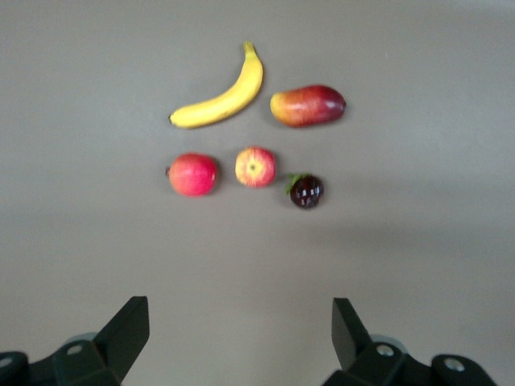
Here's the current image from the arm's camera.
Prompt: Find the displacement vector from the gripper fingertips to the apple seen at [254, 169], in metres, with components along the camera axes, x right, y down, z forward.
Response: [0.002, -0.106, 0.342]

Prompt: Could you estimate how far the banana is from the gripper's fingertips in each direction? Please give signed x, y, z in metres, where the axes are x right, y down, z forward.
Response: [-0.083, -0.203, 0.361]

